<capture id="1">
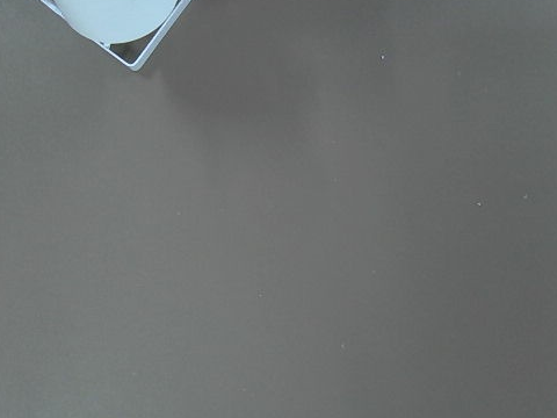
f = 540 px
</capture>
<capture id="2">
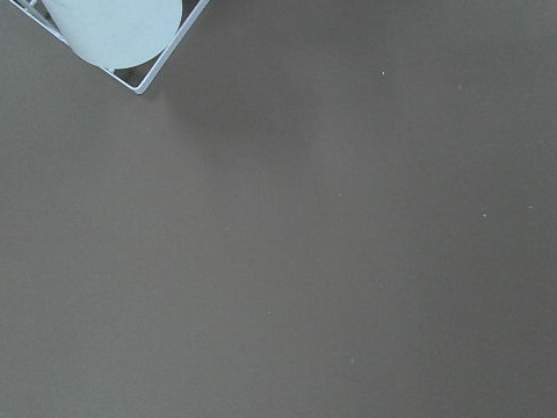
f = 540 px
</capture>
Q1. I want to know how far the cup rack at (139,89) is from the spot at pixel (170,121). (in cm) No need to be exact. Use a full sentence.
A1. The direct distance between the cup rack at (139,89) and the spot at pixel (170,121) works out to 3 cm.

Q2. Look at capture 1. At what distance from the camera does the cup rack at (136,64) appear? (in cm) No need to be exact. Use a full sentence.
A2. In camera coordinates, the cup rack at (136,64) has a depth of 39 cm.

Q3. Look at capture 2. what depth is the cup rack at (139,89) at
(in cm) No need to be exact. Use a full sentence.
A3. Relative to the camera, the cup rack at (139,89) sits at a depth of 40 cm.

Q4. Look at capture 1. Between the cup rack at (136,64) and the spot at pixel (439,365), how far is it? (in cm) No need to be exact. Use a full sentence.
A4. From the spot at pixel (439,365) to the cup rack at (136,64) it is 32 cm.

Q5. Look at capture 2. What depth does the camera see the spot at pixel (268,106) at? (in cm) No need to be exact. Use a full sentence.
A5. The distance between the lens and the spot at pixel (268,106) is 41 cm.

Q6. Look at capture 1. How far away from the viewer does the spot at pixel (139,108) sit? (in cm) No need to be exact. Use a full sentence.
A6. The z-distance from the camera to the spot at pixel (139,108) is 40 cm.

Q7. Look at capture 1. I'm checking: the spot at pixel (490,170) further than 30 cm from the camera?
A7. Yes.

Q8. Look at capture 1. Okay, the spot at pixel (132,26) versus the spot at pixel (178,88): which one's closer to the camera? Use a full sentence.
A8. Of the two, the spot at pixel (132,26) and the spot at pixel (178,88), the one nearest the camera is the spot at pixel (132,26).

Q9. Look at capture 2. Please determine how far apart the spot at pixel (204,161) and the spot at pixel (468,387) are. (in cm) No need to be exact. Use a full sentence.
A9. The Euclidean distance from the spot at pixel (204,161) to the spot at pixel (468,387) measures 26 cm.

